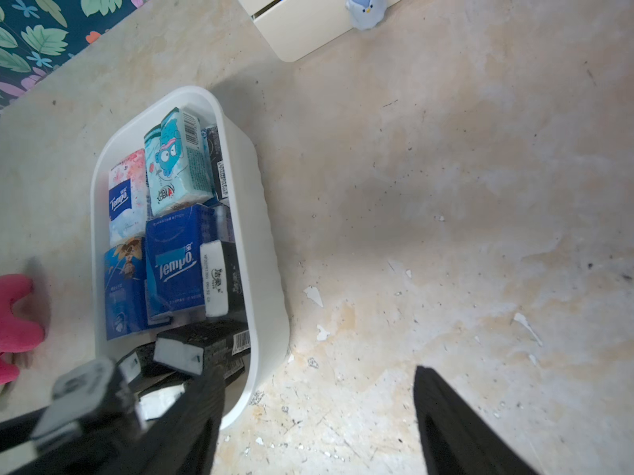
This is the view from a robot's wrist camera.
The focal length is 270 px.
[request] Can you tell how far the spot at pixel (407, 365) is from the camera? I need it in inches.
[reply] 7.5
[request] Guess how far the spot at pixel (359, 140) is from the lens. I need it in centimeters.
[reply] 22.2
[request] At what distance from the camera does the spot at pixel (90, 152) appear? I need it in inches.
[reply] 14.6
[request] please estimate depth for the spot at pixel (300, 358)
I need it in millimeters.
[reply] 220
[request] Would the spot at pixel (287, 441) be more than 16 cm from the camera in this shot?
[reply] yes
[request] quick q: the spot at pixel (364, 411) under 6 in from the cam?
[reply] no
